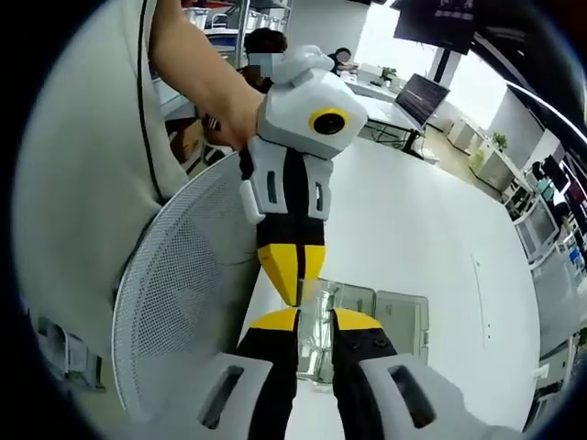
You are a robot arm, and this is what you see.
the spot at <424, 299> camera depth - 0.30 meters
viewer distance to the spot at <357, 92> - 1.71 meters
deeper of the spot at <144, 234> and the spot at <272, 295> - the spot at <272, 295>
deeper of the spot at <295, 83> and the spot at <313, 214> - the spot at <313, 214>
viewer distance to the spot at <462, 172> - 2.51 meters
